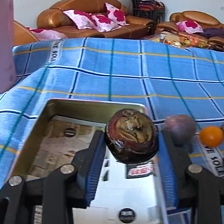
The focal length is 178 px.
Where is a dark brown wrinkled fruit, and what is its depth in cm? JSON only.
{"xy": [131, 141], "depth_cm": 10.9}
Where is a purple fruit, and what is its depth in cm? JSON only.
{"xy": [179, 129], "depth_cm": 23.7}
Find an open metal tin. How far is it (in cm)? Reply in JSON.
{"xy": [43, 123], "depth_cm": 23.0}
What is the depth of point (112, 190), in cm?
18.2
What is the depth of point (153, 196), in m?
0.179
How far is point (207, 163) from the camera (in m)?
0.227
